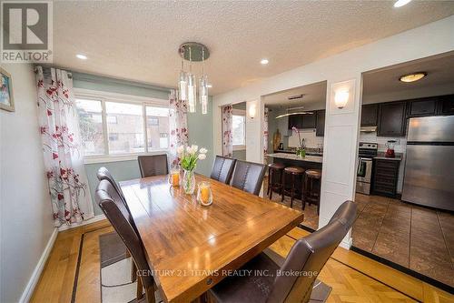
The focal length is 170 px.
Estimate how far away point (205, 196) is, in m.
1.468
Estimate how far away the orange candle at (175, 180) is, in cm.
204.7
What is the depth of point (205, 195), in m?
1.473
